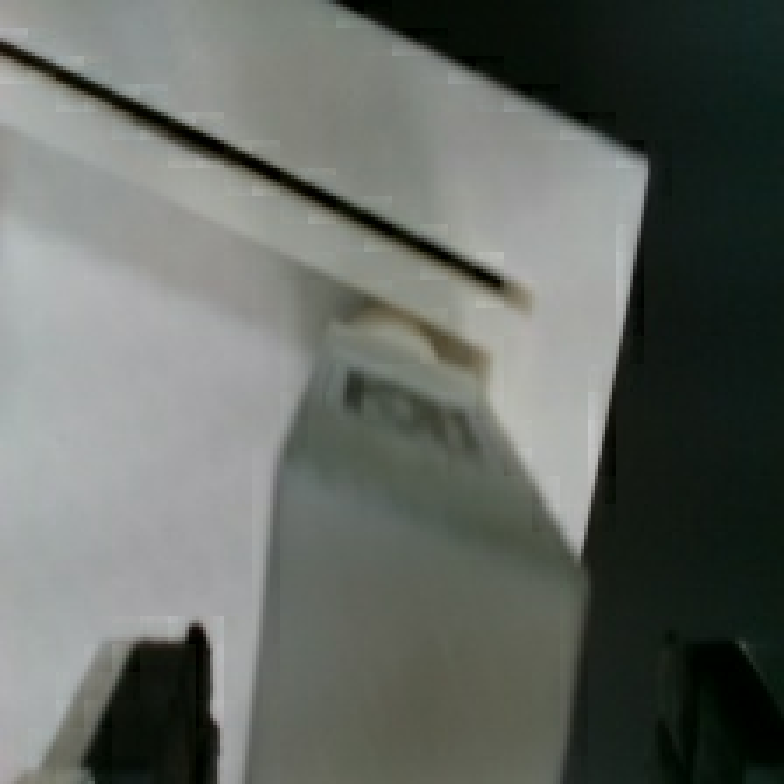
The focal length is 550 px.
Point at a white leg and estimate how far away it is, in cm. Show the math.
Position in the image: (421, 526)
Edges: (270, 538), (583, 569)
Size in the image = √((583 − 270)² + (569 − 538)²) = 315 px
Actual size ≈ 3.5 cm
Depth = focal length × actual size / size in the image = 550 × 3.5 / 315 = 6.1 cm
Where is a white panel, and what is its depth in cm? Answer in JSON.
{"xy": [211, 386], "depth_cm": 14.3}
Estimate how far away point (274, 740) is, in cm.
6.2
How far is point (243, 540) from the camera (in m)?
0.148
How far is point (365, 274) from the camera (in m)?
0.117
